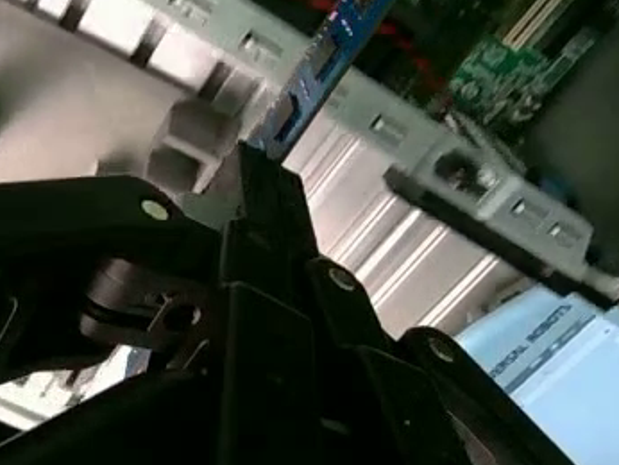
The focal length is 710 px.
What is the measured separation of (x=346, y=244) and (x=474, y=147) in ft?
0.710

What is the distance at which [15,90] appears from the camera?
35.5cm

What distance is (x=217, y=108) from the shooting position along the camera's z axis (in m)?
0.378

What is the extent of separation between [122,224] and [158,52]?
0.904 ft

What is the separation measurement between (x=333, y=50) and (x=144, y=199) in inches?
2.86

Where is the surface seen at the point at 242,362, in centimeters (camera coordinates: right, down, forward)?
(-0.8, 1.6, 8.7)

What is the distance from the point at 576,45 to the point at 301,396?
0.328 m

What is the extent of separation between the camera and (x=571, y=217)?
230 mm

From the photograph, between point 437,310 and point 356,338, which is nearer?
point 356,338

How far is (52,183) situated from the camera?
0.103 m

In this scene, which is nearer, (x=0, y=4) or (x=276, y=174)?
(x=276, y=174)

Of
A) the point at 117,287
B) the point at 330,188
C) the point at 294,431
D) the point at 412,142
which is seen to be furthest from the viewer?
the point at 330,188

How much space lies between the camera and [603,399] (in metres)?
0.483

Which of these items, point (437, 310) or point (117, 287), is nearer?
point (117, 287)

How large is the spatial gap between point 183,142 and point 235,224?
0.223 metres

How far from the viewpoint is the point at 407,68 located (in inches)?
12.77

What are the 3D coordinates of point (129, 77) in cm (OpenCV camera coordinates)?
(-9.3, -8.0, 35.9)

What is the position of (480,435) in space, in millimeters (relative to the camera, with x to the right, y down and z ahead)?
(26, 32, 115)

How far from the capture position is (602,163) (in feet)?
1.025

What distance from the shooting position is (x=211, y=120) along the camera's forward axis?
367 mm

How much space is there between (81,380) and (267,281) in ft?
1.282

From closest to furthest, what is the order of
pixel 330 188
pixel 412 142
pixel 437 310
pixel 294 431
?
pixel 294 431, pixel 412 142, pixel 330 188, pixel 437 310

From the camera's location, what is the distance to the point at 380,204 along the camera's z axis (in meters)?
0.419
